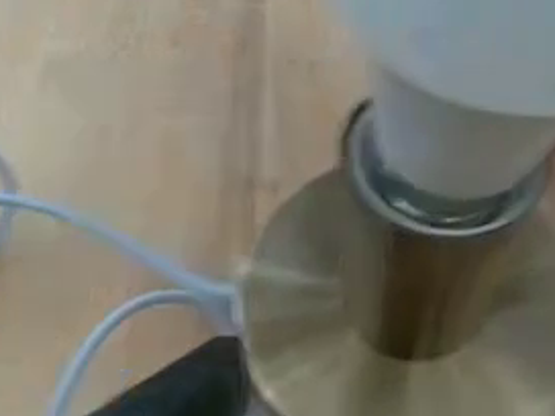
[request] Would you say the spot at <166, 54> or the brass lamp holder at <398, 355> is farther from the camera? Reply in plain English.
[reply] Looks like the spot at <166, 54>.
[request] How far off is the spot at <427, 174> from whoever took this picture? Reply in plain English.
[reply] Its depth is about 10.5 cm.
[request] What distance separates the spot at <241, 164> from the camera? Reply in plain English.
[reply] I'd say 22.1 cm.
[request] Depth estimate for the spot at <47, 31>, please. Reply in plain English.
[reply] Depth: 26.5 cm.
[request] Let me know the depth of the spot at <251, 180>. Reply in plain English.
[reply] 21.7 cm from the camera.
